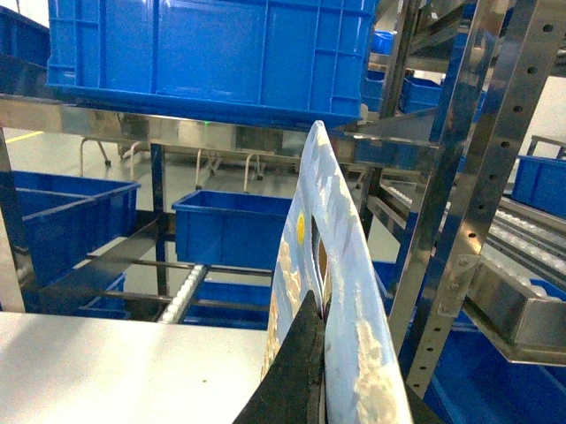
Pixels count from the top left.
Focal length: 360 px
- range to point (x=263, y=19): 43 cm
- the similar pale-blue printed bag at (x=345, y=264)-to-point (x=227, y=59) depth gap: 36 cm
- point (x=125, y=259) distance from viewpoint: 103 cm
